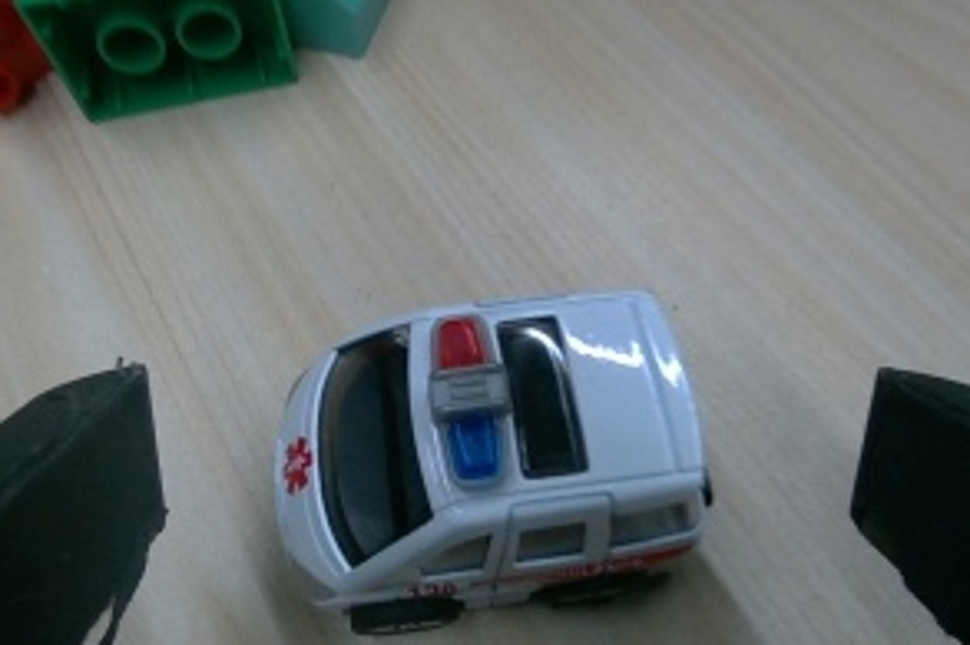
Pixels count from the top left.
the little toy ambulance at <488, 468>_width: 6 centimetres
